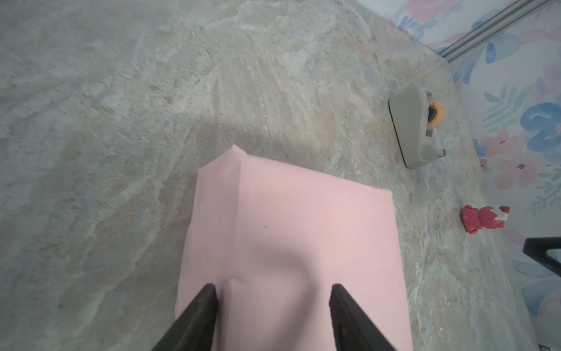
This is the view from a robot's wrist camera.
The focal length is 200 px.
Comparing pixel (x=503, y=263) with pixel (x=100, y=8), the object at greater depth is pixel (x=503, y=263).
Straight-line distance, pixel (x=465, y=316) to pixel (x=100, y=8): fifty-seven centimetres.
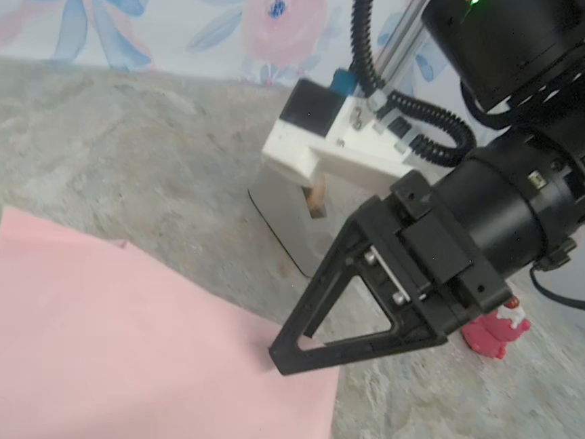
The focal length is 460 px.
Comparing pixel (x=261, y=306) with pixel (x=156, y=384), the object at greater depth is pixel (x=261, y=306).
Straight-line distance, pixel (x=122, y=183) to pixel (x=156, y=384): twenty-four centimetres.
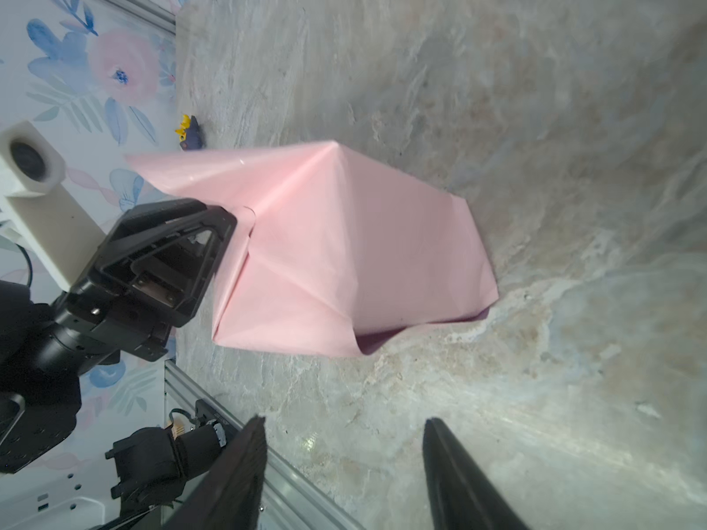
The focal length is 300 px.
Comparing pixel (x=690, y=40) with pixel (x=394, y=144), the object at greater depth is pixel (x=394, y=144).
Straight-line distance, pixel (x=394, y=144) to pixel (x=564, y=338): nineteen centimetres.
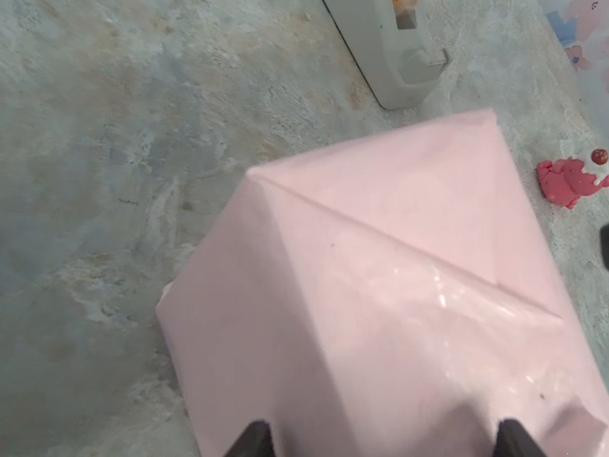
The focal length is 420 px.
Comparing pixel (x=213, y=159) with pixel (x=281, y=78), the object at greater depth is pixel (x=281, y=78).
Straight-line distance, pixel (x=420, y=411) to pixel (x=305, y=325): three centimetres.
